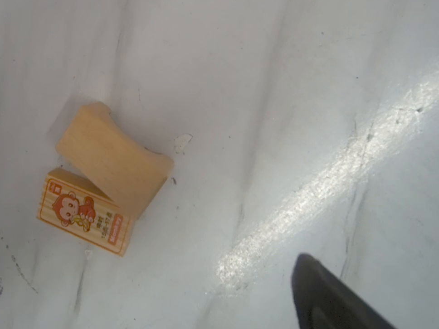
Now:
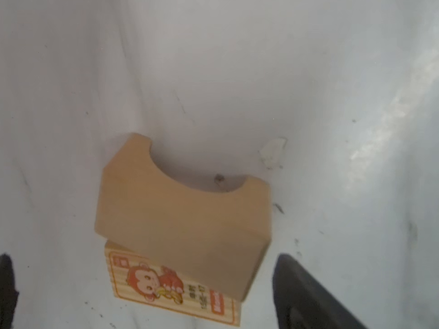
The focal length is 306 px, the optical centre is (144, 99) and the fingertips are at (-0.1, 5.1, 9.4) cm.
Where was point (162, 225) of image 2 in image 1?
[105, 154]
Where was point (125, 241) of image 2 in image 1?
[73, 166]
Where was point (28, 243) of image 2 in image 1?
out of view
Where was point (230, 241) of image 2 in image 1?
[143, 173]
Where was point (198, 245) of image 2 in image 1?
[122, 173]
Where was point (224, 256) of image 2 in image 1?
[136, 184]
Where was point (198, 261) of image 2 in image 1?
[119, 185]
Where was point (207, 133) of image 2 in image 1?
[148, 117]
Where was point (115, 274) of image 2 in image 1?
[46, 198]
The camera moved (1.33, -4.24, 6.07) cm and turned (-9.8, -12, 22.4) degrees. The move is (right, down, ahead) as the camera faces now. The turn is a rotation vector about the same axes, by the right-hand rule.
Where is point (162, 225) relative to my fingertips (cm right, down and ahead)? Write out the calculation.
Same point in image 1: (105, 154)
Lens distortion: small
Corrected for the turn = (105, 154) rotated by (9.8, 12, -22.4) degrees = (181, 100)
Shift in y = 100 - 225 = -125 px
Pixels from centre = 100 - 99 = 1 px
Depth = (focal length * move down - pixels from centre * move ahead) / shift = (306 * (-4.24) - 1 * 6.07) / (-125) = (-1297.44 - 6.07) / (-125) = -1303.51 / (-125) = 10.4 cm
Right of the camera ~ 0.6 cm
Down from the camera ~ 4.1 cm
Offset = (right, down, depth) - fingertips = (0.6, 4.1, 10.4) - (-0.1, 5.1, 9.4) = (0.7, -1.0, 1.0) cm
Would closing now pinch that exact spot? maybe
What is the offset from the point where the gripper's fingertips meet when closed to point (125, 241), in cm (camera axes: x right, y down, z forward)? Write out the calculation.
Same point in image 1: (73, 166)
Lens distortion: small
Corrected for the turn = (73, 166) rotated by (9.8, 12, -22.4) degrees = (157, 122)
Shift in y = 122 - 241 = -119 px
Pixels from centre = 122 - 99 = 23 px
Depth = (focal length * move down - pixels from centre * move ahead) / shift = (306 * (-4.24) - 23 * 6.07) / (-119) = (-1297.44 - 139.61) / (-119) = -1437.05 / (-119) = 12.1 cm
Right of the camera ~ -0.8 cm
Down from the camera ~ 5.3 cm
Offset = (right, down, depth) - fingertips = (-0.8, 5.3, 12.1) - (-0.1, 5.1, 9.4) = (-0.7, 0.2, 2.7) cm
Would closing now pinch that exact spot? no
